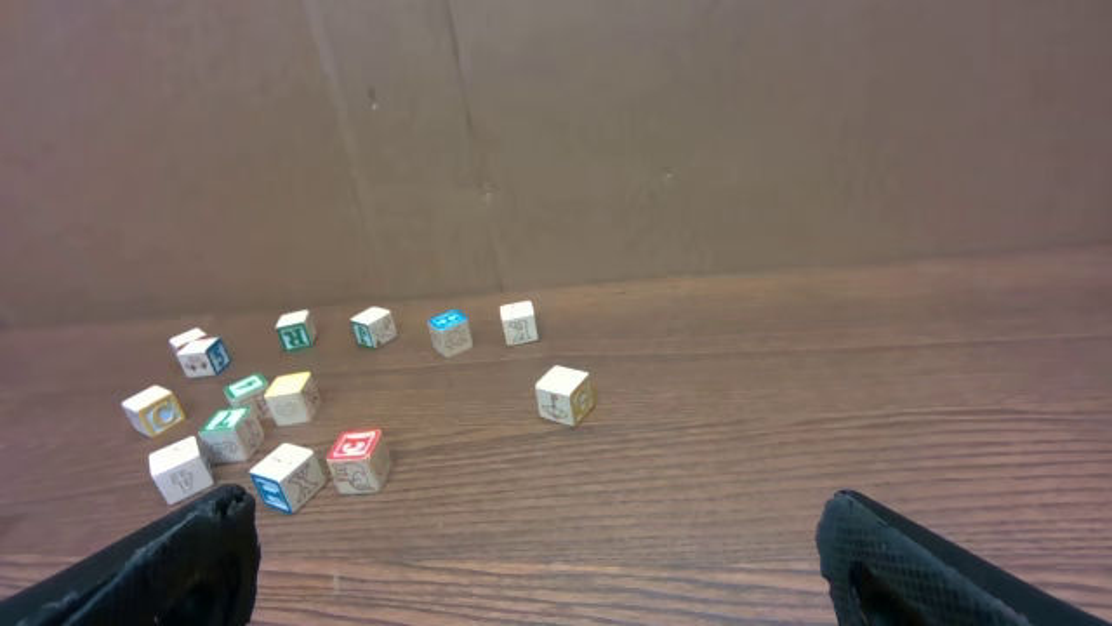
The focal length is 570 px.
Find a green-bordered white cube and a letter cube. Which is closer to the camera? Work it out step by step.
Green-bordered white cube: pixel (296, 327), depth: about 57.7 cm
Letter cube: pixel (287, 475), depth: about 36.0 cm
Comparison: 36.0 < 57.7
Closer to the camera: letter cube
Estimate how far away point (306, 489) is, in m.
0.373
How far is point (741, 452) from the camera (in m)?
0.356
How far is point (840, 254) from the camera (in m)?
0.584
